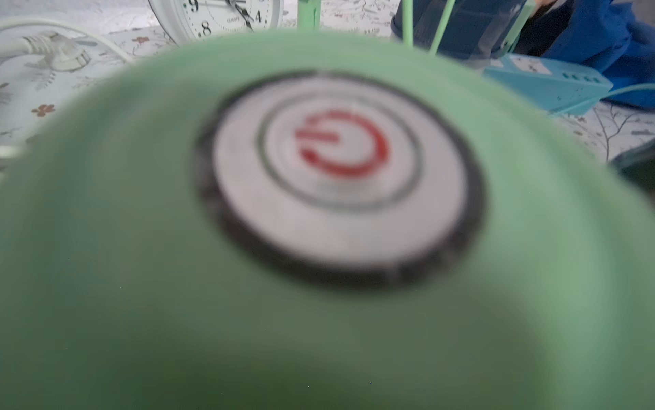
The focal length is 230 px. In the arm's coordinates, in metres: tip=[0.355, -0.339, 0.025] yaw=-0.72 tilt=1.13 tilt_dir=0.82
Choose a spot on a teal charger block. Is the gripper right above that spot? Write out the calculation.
Teal charger block: pixel (553, 83)
Spot straight below the gripper: (311, 333)
Gap right in the image ≈ 0.237 m
Gap up in the image ≈ 0.203 m
Image right, in the arm's axes = (cos(yaw), sin(yaw)) = (cos(-0.72), sin(-0.72)) = (0.752, -0.659)
Image up, in the arm's axes = (-sin(yaw), cos(yaw)) = (0.659, 0.752)
Move = gap right × image right + gap up × image up = 0.237 × (0.752, -0.659) + 0.203 × (0.659, 0.752) = (0.312, -0.004) m
New position = tip + move = (0.355, -0.339) + (0.312, -0.004) = (0.667, -0.343) m
Distance to move = √(0.312² + (-0.004)²) = 0.312 m
Lined up (within 0.02 m)? 0.312 ≥ 0.02, so no
